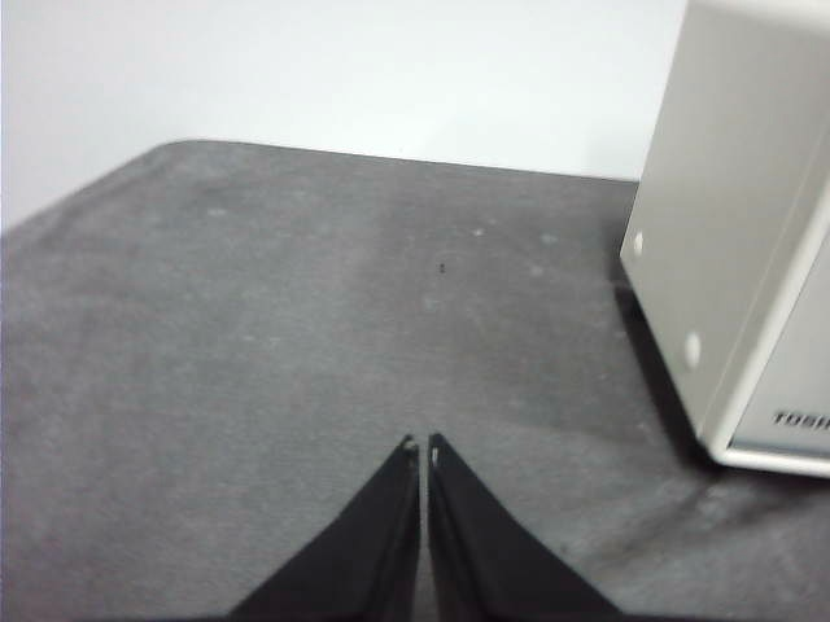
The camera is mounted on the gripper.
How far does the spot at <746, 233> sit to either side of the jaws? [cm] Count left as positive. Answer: -13.9
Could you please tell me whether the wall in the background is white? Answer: Yes, the wall in the background is white.
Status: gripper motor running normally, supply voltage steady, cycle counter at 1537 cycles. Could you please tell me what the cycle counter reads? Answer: The cycle counter reads 1537 cycles.
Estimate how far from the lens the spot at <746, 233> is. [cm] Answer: 25.8
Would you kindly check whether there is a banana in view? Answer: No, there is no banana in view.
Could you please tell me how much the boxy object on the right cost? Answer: Sorry, the photo can't show its price.
